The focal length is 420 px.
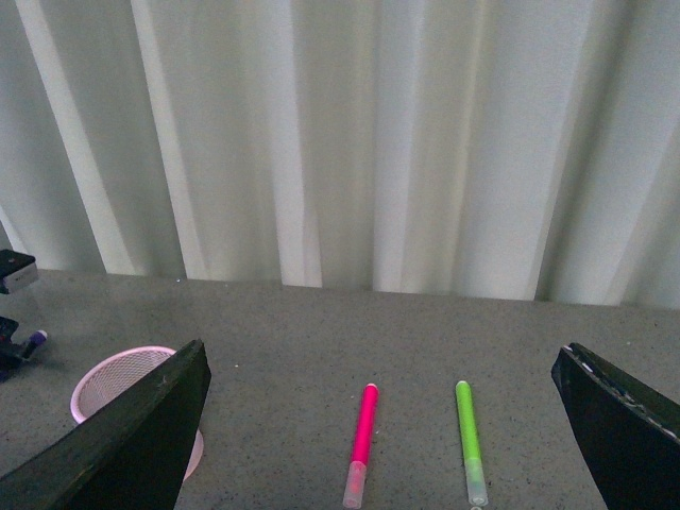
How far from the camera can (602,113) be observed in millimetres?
515

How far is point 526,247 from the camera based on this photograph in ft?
1.932

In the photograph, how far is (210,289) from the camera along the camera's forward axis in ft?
2.160

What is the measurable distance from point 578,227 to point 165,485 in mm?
632

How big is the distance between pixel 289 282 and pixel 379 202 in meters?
0.195

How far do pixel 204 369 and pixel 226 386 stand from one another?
416 millimetres

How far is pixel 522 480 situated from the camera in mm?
379

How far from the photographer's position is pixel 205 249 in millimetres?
648

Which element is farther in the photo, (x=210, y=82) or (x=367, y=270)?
(x=367, y=270)

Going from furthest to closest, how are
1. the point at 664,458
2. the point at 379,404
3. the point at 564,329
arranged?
the point at 564,329 > the point at 379,404 > the point at 664,458

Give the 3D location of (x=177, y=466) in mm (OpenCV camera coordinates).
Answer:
(-33, 42, 86)

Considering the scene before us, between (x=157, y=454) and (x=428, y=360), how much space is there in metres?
0.468

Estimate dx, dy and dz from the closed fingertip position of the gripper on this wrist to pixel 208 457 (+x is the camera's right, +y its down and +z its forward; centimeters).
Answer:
(-13.4, 16.7, 30.4)

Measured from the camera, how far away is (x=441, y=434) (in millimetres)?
425

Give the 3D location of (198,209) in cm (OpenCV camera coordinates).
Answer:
(-20.5, -7.3, 60.9)

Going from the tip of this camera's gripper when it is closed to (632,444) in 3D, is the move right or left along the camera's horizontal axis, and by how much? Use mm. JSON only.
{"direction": "right", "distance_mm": 45}

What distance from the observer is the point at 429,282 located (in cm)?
66.9

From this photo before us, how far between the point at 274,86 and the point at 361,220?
0.225 metres

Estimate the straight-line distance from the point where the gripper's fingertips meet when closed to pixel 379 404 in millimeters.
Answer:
385

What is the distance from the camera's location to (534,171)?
21.06 inches

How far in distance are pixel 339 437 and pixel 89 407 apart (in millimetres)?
229

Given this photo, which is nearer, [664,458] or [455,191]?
[664,458]

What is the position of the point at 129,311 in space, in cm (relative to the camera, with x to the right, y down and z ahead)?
(-30.5, 7.4, 60.8)

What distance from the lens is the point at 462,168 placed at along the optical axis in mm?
579

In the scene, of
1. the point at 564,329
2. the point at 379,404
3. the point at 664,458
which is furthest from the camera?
the point at 564,329

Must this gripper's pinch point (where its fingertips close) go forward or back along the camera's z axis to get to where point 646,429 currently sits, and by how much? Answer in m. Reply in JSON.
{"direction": "back", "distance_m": 0.028}

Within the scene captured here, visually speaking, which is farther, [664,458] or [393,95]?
[393,95]
